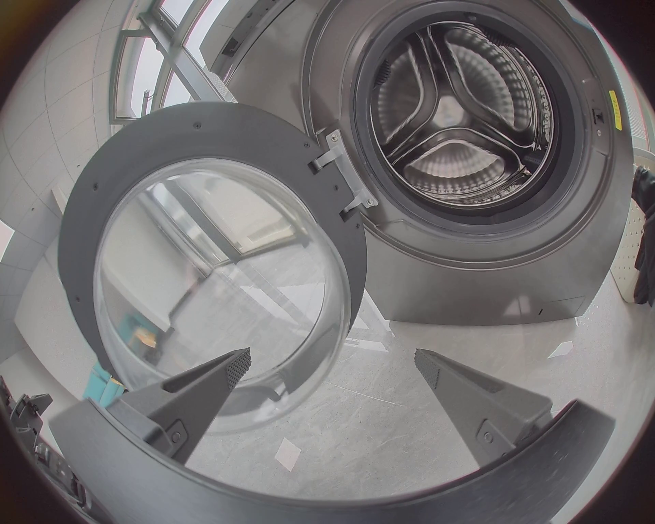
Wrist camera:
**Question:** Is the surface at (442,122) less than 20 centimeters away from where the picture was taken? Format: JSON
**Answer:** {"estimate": false}

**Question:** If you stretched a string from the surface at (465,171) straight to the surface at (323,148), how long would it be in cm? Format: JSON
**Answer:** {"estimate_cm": 39.8}

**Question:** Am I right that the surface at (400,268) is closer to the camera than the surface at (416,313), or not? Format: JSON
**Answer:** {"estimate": true}

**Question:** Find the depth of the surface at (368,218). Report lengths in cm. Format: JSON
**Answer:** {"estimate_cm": 29.5}

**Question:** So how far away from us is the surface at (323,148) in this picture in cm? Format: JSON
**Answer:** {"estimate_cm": 24.2}

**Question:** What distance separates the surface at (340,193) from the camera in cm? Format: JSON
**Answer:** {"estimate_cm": 24.2}

